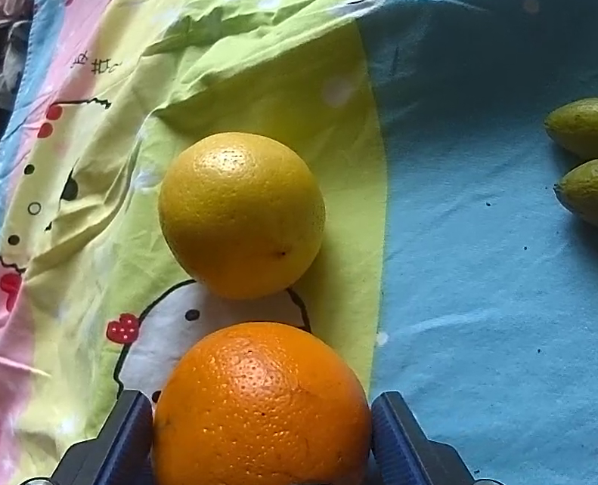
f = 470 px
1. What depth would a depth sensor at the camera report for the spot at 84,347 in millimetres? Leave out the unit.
203
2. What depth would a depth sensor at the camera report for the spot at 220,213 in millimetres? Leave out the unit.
125
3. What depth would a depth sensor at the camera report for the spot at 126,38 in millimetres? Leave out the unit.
309
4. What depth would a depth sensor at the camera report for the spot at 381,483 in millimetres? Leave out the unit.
117
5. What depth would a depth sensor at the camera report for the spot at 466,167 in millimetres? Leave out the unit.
134
